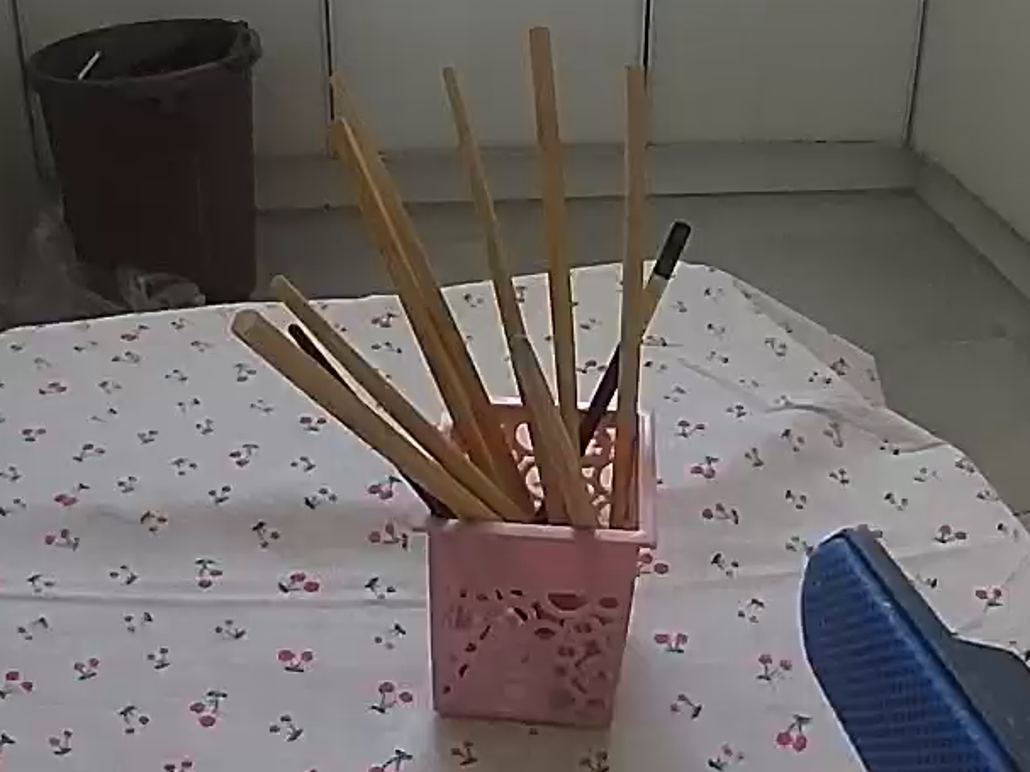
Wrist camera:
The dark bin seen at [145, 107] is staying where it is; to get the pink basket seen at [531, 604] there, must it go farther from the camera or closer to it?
Farther
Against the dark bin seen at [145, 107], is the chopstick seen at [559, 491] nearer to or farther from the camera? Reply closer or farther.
Closer
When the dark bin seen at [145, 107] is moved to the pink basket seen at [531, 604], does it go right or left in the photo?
Right
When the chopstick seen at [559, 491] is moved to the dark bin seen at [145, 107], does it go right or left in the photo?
Left
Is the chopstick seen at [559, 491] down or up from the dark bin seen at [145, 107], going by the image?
Down
